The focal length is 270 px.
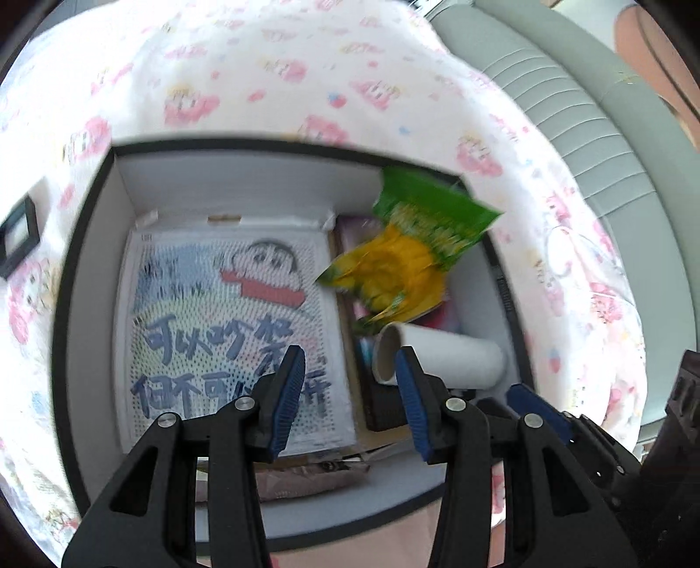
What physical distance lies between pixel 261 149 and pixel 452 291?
0.679 feet

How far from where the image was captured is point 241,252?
189 mm

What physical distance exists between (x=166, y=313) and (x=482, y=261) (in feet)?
0.824

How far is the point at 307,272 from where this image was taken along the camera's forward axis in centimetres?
20.2

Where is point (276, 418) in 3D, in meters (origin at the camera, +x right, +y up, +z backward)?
(-0.022, -0.042, -0.074)

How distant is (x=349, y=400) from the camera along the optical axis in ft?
0.584

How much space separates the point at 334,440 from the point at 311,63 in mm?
561

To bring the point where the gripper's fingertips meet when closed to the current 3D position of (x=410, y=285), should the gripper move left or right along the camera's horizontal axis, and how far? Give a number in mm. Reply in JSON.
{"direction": "right", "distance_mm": 42}

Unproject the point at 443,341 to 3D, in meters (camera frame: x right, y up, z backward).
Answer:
(0.065, -0.039, -0.172)

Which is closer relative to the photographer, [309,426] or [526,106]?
[309,426]

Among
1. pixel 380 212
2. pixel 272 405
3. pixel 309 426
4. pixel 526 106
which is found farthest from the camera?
pixel 526 106

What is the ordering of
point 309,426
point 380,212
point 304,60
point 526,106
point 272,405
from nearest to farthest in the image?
point 272,405 < point 309,426 < point 380,212 < point 304,60 < point 526,106

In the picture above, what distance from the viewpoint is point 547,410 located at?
0.120m

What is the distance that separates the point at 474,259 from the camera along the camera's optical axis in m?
0.220

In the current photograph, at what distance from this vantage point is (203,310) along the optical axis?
16.5 cm

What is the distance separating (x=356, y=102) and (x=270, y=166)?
26.3 centimetres

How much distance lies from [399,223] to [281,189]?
0.100 m

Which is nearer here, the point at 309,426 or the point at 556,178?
the point at 309,426

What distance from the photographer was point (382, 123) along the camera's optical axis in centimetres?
33.5

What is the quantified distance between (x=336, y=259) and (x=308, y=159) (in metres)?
0.081

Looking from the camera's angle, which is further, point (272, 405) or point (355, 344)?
point (355, 344)

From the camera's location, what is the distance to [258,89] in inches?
11.87

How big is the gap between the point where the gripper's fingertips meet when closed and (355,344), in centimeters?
6.6

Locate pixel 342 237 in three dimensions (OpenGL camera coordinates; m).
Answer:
(-0.005, 0.041, -0.229)

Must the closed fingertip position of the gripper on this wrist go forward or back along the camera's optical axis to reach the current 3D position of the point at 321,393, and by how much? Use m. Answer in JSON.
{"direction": "forward", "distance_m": 0.042}

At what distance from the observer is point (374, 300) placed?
7.85 inches

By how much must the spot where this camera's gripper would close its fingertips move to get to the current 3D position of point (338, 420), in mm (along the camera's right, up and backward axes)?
(-6, -60, -39)
